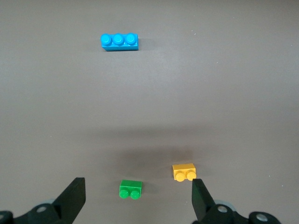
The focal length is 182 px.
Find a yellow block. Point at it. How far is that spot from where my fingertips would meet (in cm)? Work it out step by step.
Where the fingertips would meet: pixel (139, 182), depth: about 16.4 cm
Yellow block: pixel (184, 172), depth: about 50.9 cm
Ahead = object depth - fingertip depth = 50.9 - 16.4 = 34.5 cm
Right of the fingertips: about 10.4 cm
Down from the fingertips: about 10.3 cm
Total distance = sqrt(ahead^2 + right^2 + down^2) = sqrt(34.5^2 + 10.4^2 + 10.3^2) = 37.5 cm
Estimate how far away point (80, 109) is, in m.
0.528
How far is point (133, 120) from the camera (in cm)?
53.3
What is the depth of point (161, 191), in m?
0.562
